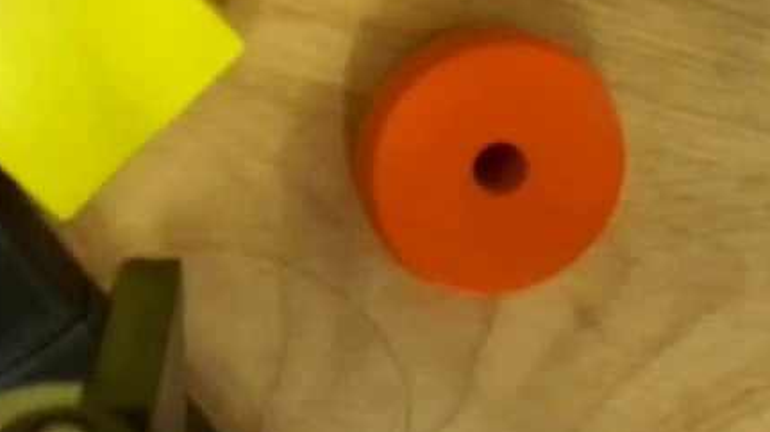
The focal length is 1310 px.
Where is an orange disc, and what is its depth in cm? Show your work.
Pixel: (490, 157)
Edge pixels: (362, 130), (619, 194)
Size in the image = sqrt((619 - 362)^2 + (194 - 130)^2) = 265 px
Actual size ≈ 3.6 cm
Depth = focal length * actual size / size in the image = 1310 * 3.6 / 265 = 17.8 cm
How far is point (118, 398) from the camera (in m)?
0.12
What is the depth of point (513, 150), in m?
0.18
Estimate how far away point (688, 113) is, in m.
0.19
